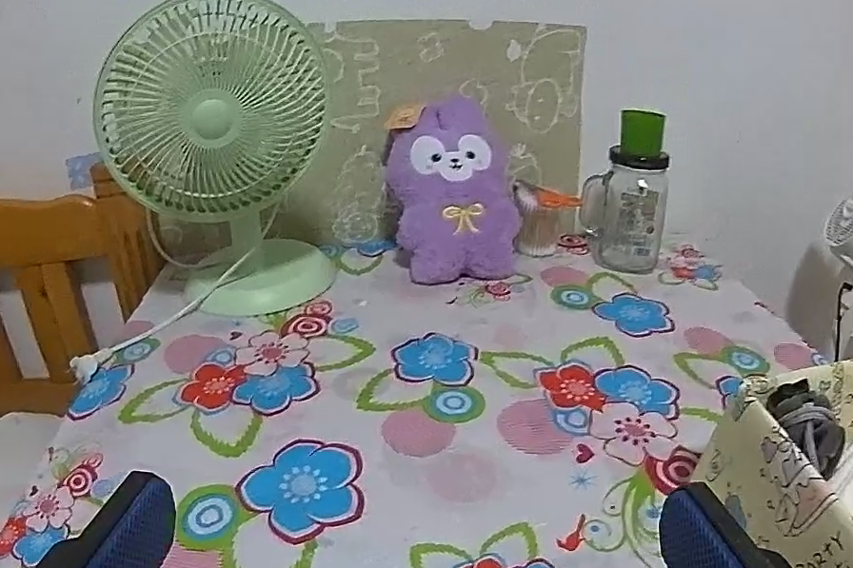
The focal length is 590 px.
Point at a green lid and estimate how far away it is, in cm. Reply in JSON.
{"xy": [643, 127], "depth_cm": 60.0}
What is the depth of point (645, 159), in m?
0.609
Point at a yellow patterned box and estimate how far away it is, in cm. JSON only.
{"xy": [753, 467], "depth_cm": 27.3}
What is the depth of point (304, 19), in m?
0.631
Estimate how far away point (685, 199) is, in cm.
78.5
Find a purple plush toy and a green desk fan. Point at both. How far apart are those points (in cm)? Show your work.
Purple plush toy: at (446, 166), depth ≈ 63.5 cm
Green desk fan: at (208, 93), depth ≈ 44.8 cm
Difference across the image ≈ 20.9 cm
Depth difference = 63.5 − 44.8 = 18.7 cm
Distance = √(difference across the image² + depth difference²) = √(20.9² + 18.7²) = 28.0 cm
